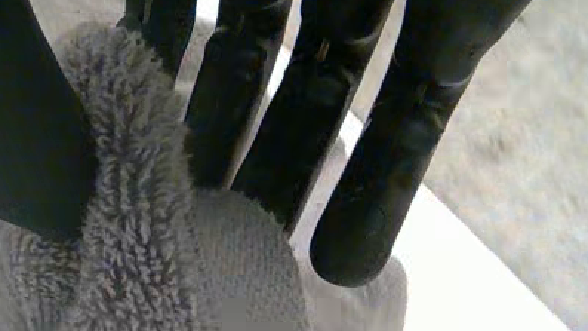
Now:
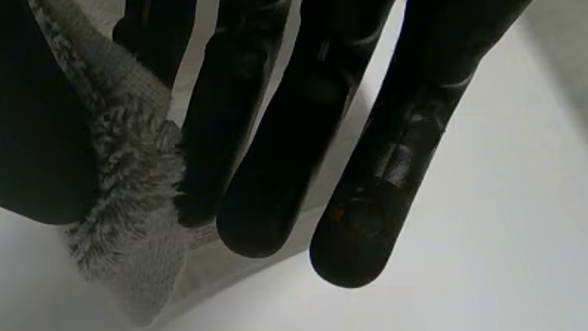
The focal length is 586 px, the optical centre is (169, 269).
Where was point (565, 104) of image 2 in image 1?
[500, 271]
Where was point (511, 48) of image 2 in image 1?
[427, 220]
